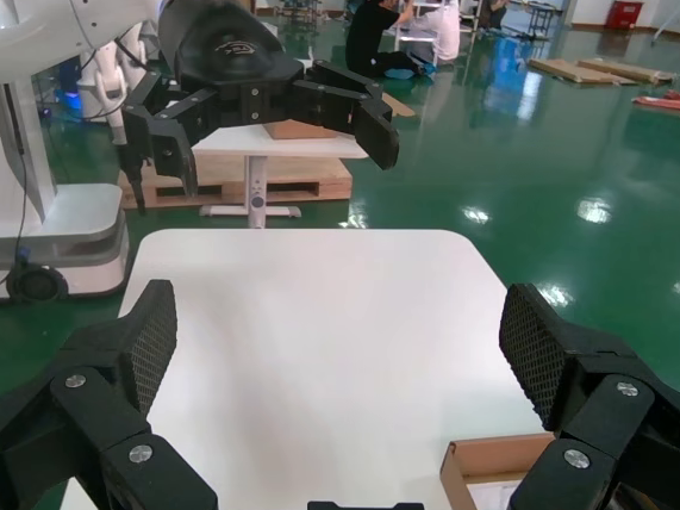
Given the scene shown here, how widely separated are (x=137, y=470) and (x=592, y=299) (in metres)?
2.32

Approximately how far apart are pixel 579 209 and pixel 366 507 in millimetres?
2658

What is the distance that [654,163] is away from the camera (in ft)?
10.91

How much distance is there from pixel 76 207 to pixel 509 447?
1.98m

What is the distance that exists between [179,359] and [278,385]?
13.6cm

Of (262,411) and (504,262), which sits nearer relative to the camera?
(262,411)

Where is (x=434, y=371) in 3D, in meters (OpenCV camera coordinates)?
(0.114, 0.143, 0.643)

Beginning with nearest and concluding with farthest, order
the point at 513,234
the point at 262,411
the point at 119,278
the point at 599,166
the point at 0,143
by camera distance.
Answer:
the point at 262,411, the point at 0,143, the point at 119,278, the point at 513,234, the point at 599,166

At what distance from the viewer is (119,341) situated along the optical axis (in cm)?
11.2

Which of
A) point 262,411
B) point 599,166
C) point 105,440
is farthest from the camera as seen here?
point 599,166

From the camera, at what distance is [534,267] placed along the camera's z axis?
233.3 cm

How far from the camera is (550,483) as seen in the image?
3.06 inches

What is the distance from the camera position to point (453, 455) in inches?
19.26

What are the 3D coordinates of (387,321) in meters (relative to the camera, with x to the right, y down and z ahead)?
(0.065, 0.092, 0.723)

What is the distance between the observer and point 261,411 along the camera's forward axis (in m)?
0.58

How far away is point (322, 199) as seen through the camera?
286.2 cm

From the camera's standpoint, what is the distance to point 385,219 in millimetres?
2682

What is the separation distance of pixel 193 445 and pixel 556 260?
216.6 cm

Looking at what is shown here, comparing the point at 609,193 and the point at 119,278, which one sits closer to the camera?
the point at 119,278

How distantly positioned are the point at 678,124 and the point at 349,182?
2.71 meters

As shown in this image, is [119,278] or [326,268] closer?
[326,268]

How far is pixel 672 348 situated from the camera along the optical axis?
1910 mm

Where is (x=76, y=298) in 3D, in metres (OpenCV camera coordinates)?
(-1.006, 0.166, 1.918)
